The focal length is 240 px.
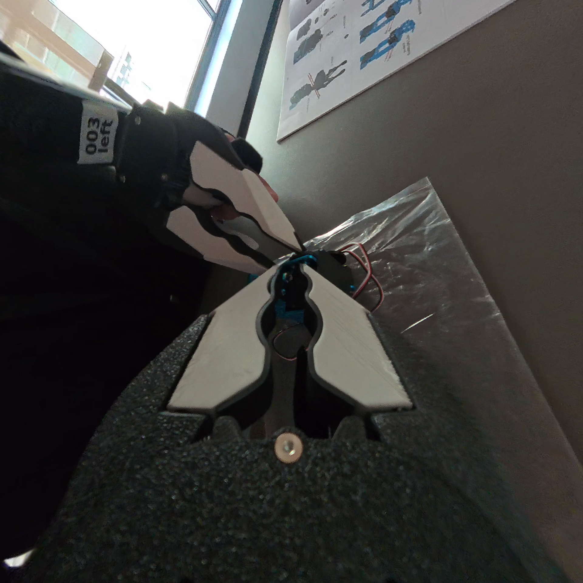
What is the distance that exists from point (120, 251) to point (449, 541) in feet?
0.962

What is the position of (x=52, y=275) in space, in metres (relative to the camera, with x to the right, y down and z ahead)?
(-0.195, -0.013, 0.200)

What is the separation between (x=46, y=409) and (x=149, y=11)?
278.2 cm

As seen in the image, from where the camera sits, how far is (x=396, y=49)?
235 millimetres

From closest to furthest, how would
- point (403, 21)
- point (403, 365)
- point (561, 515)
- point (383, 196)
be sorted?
point (403, 365) → point (561, 515) → point (383, 196) → point (403, 21)

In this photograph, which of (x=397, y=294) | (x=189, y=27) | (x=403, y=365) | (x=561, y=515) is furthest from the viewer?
(x=189, y=27)

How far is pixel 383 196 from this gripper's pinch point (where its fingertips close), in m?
0.109

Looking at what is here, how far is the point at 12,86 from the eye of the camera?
112 millimetres

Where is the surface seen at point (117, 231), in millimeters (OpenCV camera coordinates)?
(-173, -59, 244)

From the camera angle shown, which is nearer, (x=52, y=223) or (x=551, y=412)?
(x=551, y=412)

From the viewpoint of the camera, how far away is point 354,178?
222 millimetres

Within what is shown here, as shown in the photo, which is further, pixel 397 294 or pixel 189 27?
pixel 189 27

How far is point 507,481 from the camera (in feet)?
0.377

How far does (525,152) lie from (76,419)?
381mm

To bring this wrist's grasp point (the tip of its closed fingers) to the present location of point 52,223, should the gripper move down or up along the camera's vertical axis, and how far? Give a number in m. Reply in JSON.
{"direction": "up", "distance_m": 0.041}

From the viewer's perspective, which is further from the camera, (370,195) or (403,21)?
(403,21)

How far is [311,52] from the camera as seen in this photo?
0.321m

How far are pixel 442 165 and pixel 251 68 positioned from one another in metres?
2.603

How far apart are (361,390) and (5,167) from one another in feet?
0.958

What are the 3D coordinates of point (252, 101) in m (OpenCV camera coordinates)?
(-0.319, -1.565, 2.013)

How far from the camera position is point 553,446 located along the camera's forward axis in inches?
4.32

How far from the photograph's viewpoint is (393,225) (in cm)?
18.6

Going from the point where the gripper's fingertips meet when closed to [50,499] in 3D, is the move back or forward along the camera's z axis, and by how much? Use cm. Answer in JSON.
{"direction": "forward", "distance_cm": 4.8}

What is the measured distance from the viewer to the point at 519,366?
0.406 ft

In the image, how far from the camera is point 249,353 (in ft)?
0.257

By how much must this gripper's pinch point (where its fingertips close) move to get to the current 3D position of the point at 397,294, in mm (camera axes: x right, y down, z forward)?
(74, 17, 18)

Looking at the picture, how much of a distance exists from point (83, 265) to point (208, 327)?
202 millimetres
